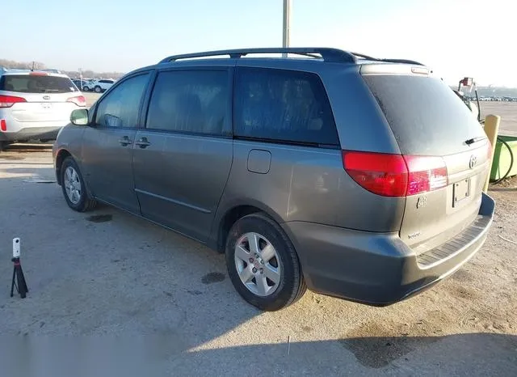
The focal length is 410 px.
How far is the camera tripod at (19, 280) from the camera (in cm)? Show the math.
Endpoints: (14, 257), (13, 296)
Physical size: about 30.3 cm
Apparent size = sqrt((14 - 13)^2 + (296 - 257)^2) = 39 px
Depth = focal length * physical size / apparent size = 410 * 30.3 / 39 = 318.5 cm
